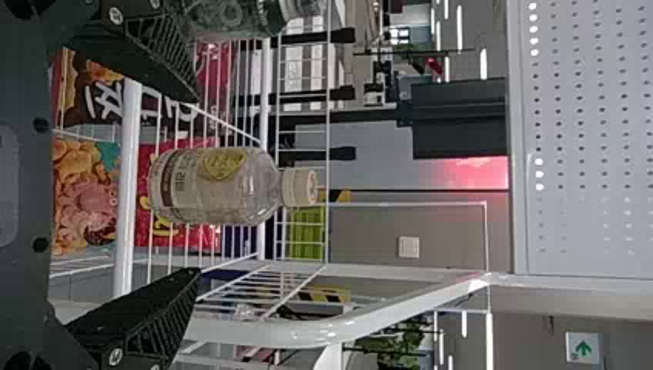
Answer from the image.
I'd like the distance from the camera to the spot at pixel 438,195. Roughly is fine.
The spot at pixel 438,195 sits about 206 cm away.
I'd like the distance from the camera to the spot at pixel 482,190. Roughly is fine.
The spot at pixel 482,190 sits about 200 cm away.
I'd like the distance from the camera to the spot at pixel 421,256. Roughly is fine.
The spot at pixel 421,256 sits about 201 cm away.
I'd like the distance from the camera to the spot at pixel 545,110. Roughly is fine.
The spot at pixel 545,110 sits about 42 cm away.
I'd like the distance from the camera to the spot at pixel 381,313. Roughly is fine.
The spot at pixel 381,313 sits about 25 cm away.
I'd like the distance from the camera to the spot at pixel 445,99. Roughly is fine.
The spot at pixel 445,99 sits about 138 cm away.
